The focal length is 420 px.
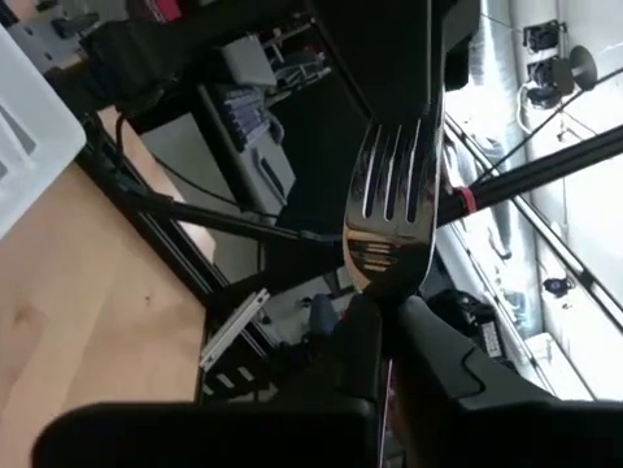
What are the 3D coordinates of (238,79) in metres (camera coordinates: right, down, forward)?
(-0.166, -0.354, 0.989)

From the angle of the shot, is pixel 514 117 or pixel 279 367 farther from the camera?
pixel 514 117

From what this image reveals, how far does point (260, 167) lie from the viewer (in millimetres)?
1093

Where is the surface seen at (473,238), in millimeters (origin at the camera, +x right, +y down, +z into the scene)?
(1837, 53, 4633)

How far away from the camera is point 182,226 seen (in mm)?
692

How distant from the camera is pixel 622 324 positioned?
2.560 metres

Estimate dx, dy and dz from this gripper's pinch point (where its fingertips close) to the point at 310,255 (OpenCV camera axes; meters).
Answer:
(-0.019, 0.014, 0.560)

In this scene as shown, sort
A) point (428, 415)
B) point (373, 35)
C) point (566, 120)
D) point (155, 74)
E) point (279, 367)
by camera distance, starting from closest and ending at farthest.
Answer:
point (428, 415) → point (373, 35) → point (155, 74) → point (279, 367) → point (566, 120)

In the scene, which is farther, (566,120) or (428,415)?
(566,120)

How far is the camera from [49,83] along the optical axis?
19.39 inches

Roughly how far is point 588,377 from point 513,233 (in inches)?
67.69

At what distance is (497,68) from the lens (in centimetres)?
367.7

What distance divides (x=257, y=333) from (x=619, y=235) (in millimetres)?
3645

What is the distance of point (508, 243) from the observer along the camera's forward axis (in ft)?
14.884

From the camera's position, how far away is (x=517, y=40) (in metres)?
3.548

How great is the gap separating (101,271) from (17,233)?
0.105 metres

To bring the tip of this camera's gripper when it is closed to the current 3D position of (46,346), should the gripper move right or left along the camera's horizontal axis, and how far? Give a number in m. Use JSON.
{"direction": "left", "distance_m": 0.258}

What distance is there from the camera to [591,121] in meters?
3.270

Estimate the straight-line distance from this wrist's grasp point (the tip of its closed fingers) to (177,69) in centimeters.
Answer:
46.5

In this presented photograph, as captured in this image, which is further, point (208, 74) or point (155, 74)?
point (208, 74)

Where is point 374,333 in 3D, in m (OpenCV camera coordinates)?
(0.012, 0.019, 0.078)

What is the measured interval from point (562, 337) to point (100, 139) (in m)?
5.162

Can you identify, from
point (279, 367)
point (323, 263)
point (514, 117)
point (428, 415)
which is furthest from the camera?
point (514, 117)

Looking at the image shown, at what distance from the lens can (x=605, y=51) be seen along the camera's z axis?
296.0 centimetres

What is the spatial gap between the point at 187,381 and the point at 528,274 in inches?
187.81

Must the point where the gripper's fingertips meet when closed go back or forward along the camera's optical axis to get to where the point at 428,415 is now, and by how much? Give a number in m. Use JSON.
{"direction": "back", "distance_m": 0.042}

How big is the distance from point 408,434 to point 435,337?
2.2 cm
